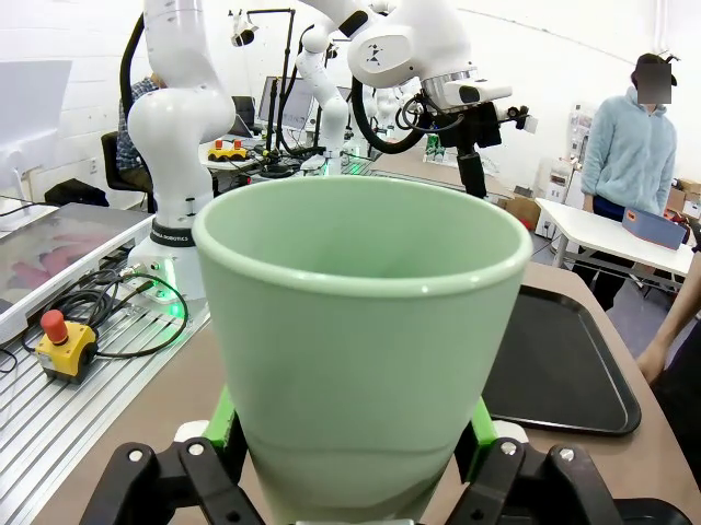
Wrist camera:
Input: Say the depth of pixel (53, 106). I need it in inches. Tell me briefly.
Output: Maybe 37.8 inches.
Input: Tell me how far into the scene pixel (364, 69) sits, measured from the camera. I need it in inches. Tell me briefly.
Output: Estimated at 20.0 inches.
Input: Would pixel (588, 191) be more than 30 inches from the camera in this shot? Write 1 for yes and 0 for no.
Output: 1
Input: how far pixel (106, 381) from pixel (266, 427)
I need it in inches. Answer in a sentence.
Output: I get 22.4 inches.
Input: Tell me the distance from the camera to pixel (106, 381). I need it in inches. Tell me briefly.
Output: About 20.0 inches.
